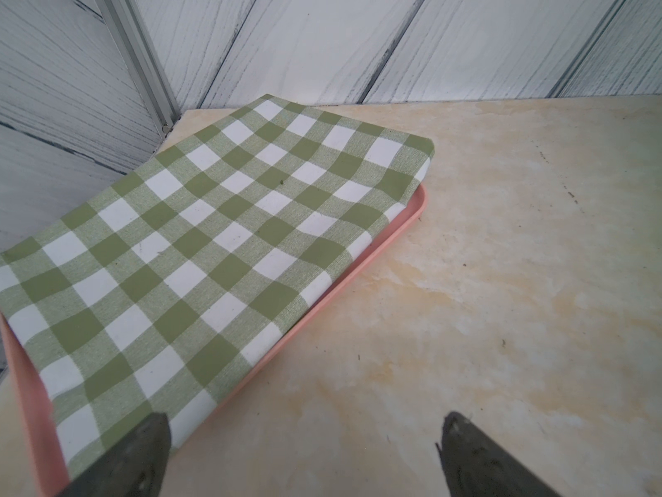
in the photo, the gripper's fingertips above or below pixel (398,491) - above
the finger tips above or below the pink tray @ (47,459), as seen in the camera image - above
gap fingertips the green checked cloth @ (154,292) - 13.7 cm
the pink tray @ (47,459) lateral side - left
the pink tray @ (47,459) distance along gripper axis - 1.9 cm
